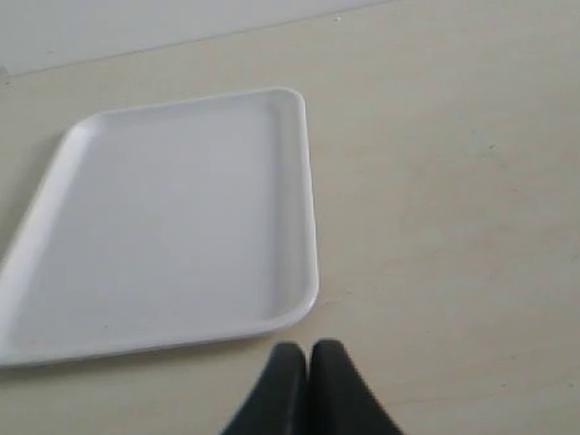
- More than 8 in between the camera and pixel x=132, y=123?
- yes
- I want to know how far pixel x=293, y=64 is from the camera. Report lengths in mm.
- 573 mm
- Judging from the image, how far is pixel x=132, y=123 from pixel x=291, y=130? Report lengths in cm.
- 13.8 cm
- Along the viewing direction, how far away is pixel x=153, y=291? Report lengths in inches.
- 14.6 in
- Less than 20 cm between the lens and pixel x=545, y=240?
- no
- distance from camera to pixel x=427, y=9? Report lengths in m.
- 0.624 m
